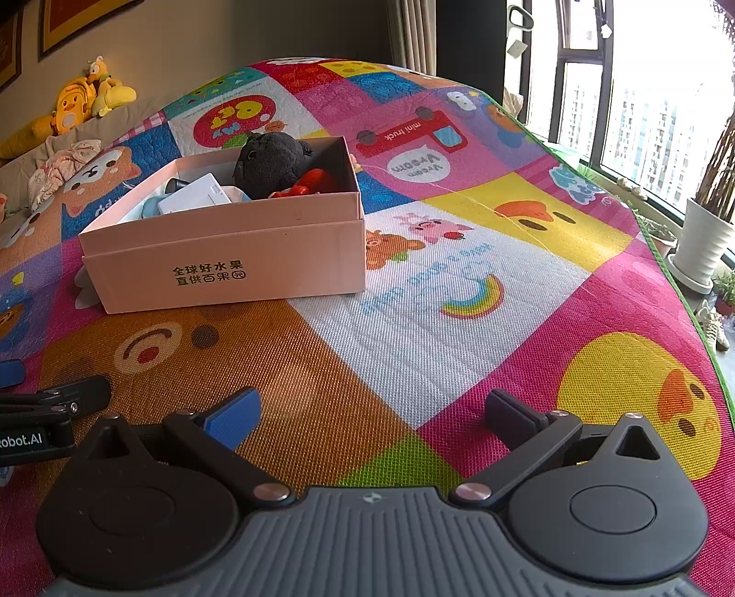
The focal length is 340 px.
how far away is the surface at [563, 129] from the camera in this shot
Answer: The camera is 242.3 centimetres from the surface at [563, 129].
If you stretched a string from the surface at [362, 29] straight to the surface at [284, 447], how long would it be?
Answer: Close to 142.0 centimetres.
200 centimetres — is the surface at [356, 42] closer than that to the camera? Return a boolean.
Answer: True
